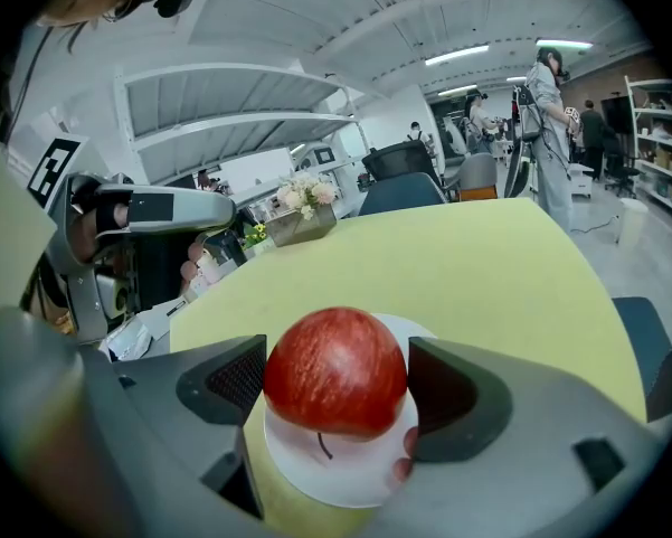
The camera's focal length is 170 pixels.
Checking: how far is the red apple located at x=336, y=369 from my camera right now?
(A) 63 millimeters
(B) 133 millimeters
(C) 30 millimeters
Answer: A
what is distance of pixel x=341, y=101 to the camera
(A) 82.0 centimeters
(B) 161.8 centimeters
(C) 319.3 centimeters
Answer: C
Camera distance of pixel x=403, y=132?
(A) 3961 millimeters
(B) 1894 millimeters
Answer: A
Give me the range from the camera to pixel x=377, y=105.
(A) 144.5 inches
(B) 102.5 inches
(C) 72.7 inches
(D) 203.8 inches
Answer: A
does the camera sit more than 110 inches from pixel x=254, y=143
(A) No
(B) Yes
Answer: A
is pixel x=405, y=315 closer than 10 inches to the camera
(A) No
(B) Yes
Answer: B
